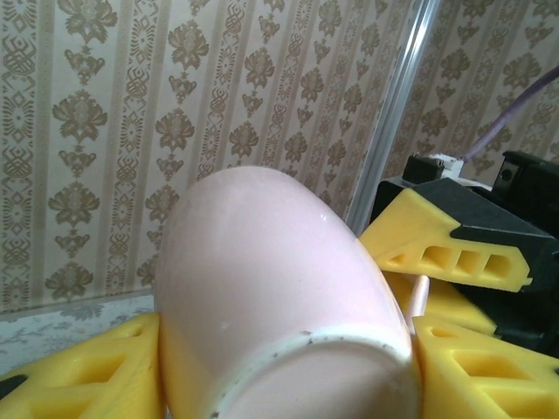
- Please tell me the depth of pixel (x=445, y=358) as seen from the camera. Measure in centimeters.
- about 6.7 centimeters
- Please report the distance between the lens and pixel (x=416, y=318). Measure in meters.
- about 0.088 meters
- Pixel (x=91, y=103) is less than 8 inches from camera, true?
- no
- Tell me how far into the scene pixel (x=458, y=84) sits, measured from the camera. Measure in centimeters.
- about 78.6 centimeters
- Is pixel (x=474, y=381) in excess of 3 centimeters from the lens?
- yes
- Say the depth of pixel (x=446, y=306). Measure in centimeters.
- about 14.6 centimeters
